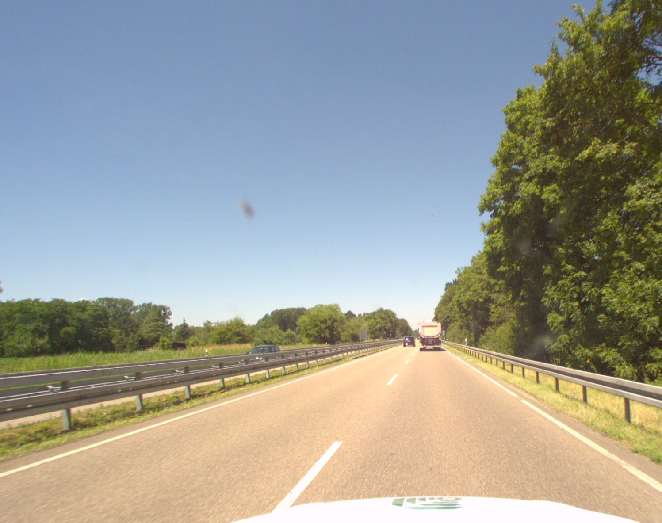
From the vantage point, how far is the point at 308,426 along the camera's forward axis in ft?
24.9

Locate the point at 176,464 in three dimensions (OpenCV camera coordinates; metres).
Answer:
(-1.88, 2.51, 5.53)

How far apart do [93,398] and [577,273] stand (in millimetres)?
16450

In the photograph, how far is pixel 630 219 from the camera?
1096 cm

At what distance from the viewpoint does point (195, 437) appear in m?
7.23

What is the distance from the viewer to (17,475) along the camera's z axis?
5588mm

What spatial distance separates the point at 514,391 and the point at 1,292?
30.8 m

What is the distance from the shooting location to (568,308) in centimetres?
1607

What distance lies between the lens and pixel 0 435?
811 centimetres

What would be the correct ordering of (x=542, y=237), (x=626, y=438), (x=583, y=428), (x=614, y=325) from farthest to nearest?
1. (x=542, y=237)
2. (x=614, y=325)
3. (x=583, y=428)
4. (x=626, y=438)

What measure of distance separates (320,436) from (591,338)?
11.7 m

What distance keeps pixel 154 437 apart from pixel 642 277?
12.1m

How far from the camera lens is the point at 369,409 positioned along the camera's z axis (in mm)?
8982

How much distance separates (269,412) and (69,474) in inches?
171

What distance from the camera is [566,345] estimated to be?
16.2 metres

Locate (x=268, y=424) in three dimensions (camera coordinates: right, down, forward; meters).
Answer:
(-1.10, 2.94, 7.89)

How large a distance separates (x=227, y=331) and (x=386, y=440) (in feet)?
201

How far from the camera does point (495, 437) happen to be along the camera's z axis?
5.87 m

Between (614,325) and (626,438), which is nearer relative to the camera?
(626,438)

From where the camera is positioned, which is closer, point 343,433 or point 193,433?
point 343,433

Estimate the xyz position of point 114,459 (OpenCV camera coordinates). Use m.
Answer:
(-2.79, 2.61, 6.05)

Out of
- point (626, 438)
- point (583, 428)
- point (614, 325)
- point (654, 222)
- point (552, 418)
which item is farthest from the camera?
point (614, 325)

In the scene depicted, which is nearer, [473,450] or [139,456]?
[473,450]
